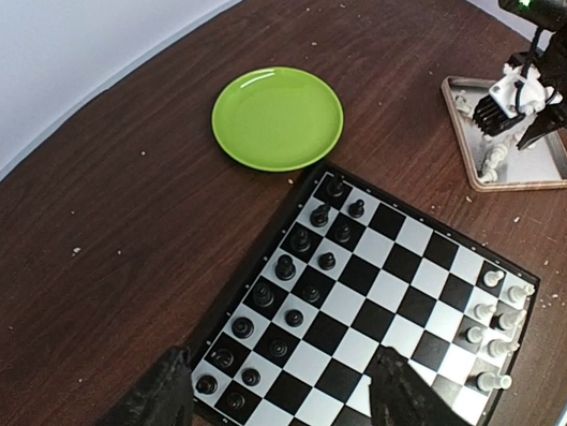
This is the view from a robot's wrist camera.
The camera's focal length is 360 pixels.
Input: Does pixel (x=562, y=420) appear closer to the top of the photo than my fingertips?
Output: No.
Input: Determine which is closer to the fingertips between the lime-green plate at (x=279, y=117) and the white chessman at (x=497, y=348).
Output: My pick is the white chessman.
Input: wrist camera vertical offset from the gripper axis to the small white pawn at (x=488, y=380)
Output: Jog 19.1 cm down.
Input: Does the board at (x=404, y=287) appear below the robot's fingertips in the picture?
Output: No.
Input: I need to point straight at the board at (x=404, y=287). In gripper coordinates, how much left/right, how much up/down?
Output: To center the board at (x=404, y=287) on the tool axis, the gripper moves 11.7 cm to the right and 13.6 cm down.
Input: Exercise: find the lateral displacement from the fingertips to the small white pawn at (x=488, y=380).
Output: Maybe 19.4 cm to the right.
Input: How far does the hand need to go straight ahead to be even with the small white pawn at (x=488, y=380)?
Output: Approx. 10.0 cm.
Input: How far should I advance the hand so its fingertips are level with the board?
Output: Something like 18.5 cm.
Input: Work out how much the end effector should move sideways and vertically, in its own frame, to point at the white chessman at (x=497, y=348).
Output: Go 21.0 cm to the right and 17.6 cm down.
